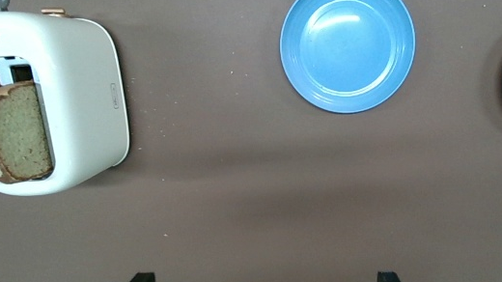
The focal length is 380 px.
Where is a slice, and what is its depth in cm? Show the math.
Position in the image: (14, 151)
Endpoints: (0, 87), (21, 181)
Size in pixels = √((21 − 0)² + (181 − 87)²) = 96 px
Physical size ≈ 10.4 cm
Depth = focal length × physical size ÷ size in pixels = 380 × 10.4 ÷ 96 = 41.2 cm
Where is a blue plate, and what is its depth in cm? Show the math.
Position in the image: (348, 38)
Endpoints: (280, 43), (414, 43)
Size in pixels = 414 − 280 = 134 px
Physical size ≈ 19.8 cm
Depth = focal length × physical size ÷ size in pixels = 380 × 19.8 ÷ 134 = 56.1 cm
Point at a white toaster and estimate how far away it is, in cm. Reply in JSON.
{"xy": [69, 54], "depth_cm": 45.7}
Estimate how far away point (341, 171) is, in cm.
61.5
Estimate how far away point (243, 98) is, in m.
0.594
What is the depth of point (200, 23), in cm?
57.0
